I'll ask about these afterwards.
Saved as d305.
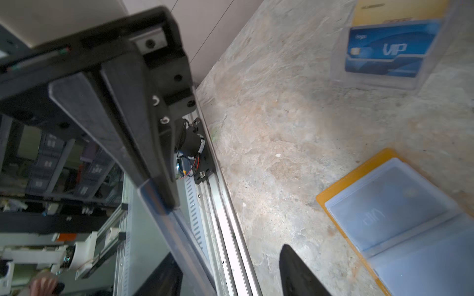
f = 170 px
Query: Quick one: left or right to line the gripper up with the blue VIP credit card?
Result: right
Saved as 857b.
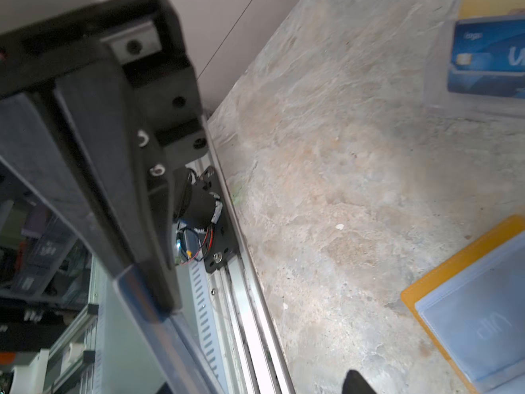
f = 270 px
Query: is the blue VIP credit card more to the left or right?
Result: right
